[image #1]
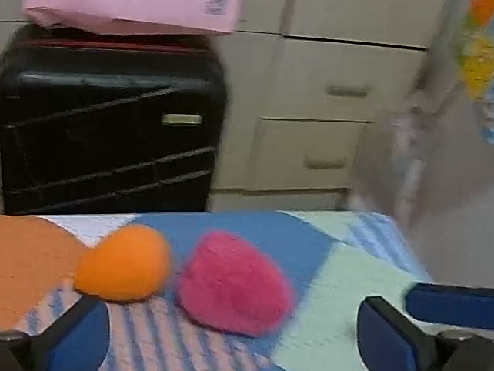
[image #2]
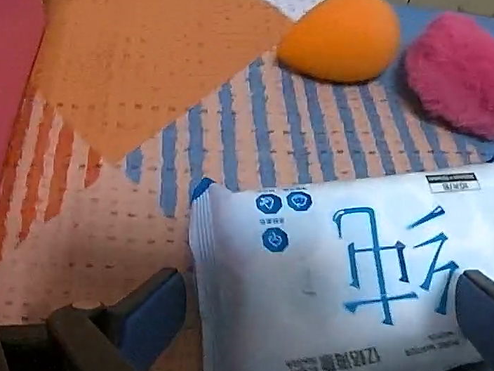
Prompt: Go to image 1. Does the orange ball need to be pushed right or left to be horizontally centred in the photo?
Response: Right.

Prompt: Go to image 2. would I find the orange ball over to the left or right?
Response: Right.

